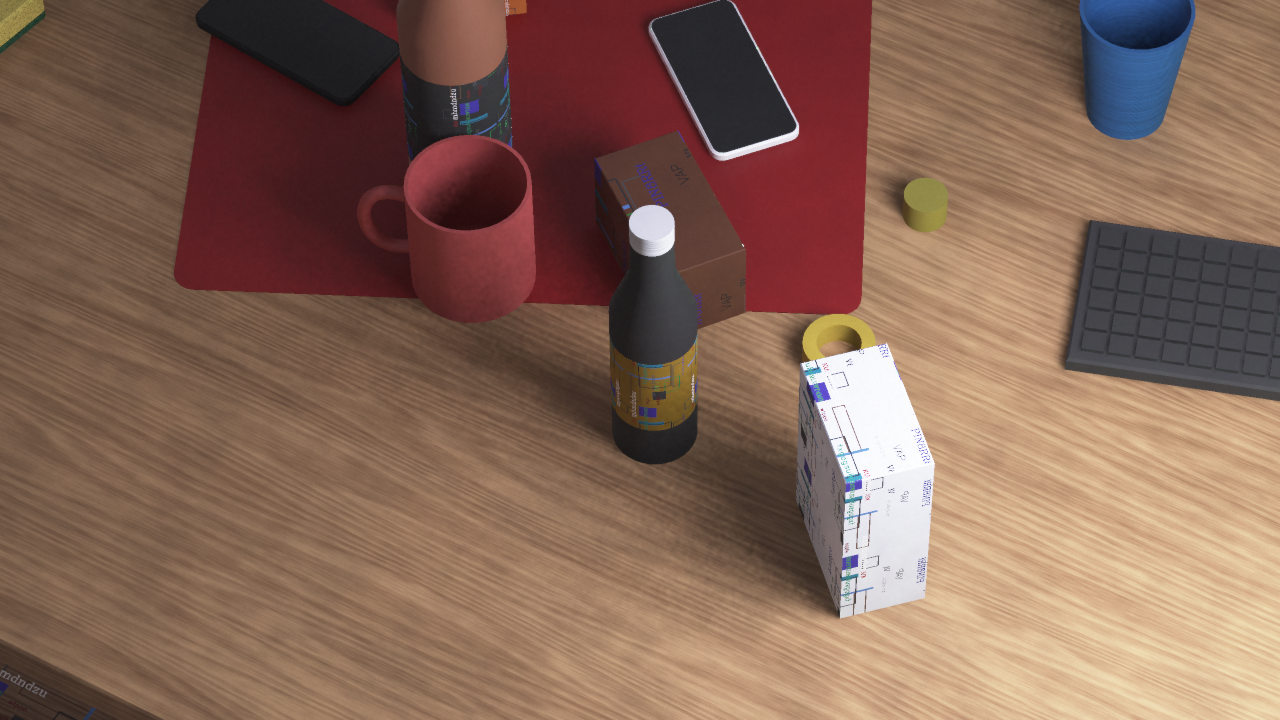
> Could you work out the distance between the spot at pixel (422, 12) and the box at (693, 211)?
Just about 0.24 meters.
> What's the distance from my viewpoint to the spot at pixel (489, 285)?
Roughly 3.05 meters from the viewpoint.
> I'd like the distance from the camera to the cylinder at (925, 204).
The depth is 3.12 meters.
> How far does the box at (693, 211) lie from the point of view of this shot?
Approximately 3.05 meters.
